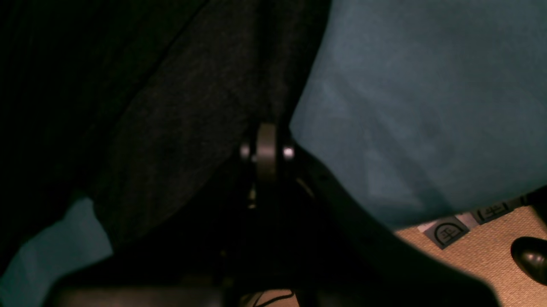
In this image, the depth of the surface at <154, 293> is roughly 4 centimetres.
